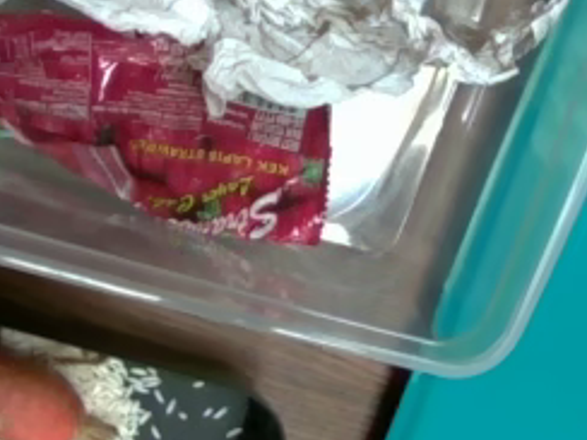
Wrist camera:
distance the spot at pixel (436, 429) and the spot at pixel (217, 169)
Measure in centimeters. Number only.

15.6

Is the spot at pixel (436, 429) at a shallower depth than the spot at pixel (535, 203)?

No

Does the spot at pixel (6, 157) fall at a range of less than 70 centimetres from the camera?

Yes

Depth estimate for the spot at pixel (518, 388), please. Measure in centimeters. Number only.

34.3

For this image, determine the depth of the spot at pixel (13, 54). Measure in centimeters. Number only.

26.2

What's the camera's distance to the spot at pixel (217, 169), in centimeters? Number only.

27.4

